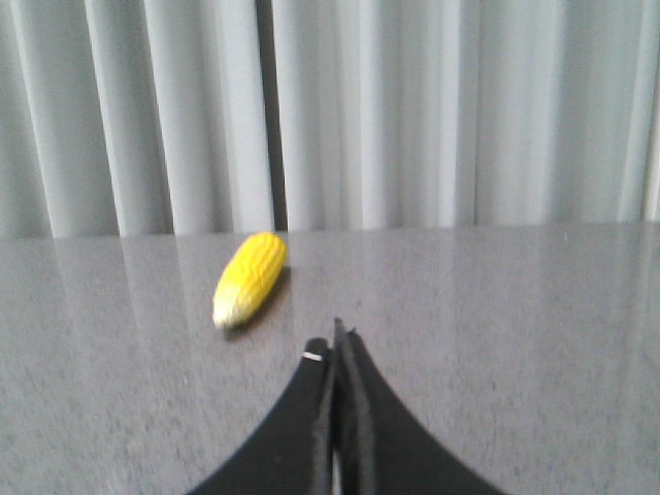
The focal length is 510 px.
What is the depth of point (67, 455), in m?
0.30
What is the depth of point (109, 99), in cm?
72.1
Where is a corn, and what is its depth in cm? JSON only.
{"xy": [251, 273], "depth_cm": 47.9}
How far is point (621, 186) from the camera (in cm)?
72.5
